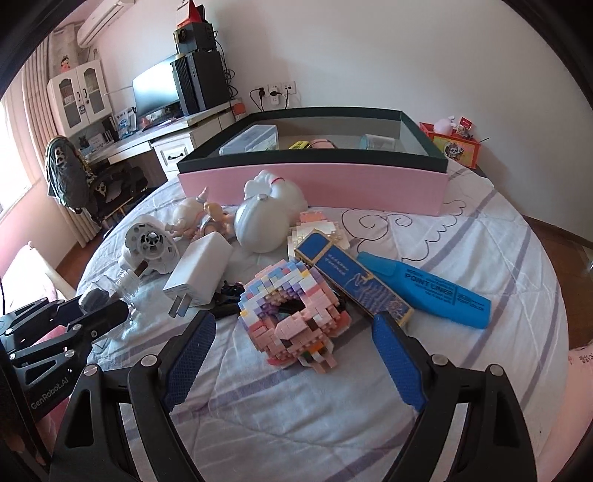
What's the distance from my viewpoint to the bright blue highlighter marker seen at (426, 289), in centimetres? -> Roughly 12.2cm
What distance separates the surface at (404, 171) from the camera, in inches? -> Roughly 6.7in
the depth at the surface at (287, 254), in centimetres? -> Roughly 17.7cm
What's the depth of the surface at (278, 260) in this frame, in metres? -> Roughly 0.175m
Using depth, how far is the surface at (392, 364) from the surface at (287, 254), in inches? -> Roughly 4.5in
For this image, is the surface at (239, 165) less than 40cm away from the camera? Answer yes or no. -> Yes
